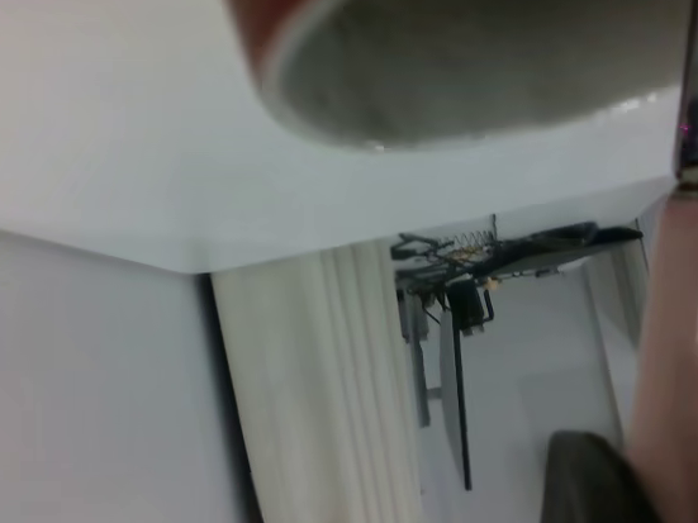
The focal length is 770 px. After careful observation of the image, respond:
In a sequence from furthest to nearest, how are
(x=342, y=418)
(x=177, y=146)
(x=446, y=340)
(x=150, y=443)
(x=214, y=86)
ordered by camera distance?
1. (x=446, y=340)
2. (x=342, y=418)
3. (x=150, y=443)
4. (x=177, y=146)
5. (x=214, y=86)

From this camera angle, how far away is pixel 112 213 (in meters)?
0.480

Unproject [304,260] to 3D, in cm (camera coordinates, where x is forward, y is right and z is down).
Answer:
(73.3, -4.2, -0.1)

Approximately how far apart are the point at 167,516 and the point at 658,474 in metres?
0.535

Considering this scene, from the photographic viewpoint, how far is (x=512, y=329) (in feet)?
7.702

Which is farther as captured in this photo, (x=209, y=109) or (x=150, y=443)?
(x=150, y=443)

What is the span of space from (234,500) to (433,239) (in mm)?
642

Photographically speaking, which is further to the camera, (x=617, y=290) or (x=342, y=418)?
(x=617, y=290)

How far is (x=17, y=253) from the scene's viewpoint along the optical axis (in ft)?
1.599

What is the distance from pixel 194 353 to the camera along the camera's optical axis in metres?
0.706

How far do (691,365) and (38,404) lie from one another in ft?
1.433

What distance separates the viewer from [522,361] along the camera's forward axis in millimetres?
2346

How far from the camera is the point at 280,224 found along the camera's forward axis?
23.10 inches

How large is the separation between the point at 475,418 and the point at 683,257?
2.288m

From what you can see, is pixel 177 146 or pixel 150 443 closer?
pixel 177 146

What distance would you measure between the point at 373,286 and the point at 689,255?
0.669 metres

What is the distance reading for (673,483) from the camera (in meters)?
0.112

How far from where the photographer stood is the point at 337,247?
759 millimetres

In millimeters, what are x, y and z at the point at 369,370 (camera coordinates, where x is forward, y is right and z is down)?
(760, 20, 108)

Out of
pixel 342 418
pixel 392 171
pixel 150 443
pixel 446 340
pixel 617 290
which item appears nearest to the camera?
pixel 392 171

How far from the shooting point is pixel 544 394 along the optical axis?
7.689 feet

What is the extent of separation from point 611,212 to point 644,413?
4.214 feet

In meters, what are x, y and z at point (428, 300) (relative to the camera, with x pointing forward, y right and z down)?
(1.847, 0.191, 0.094)
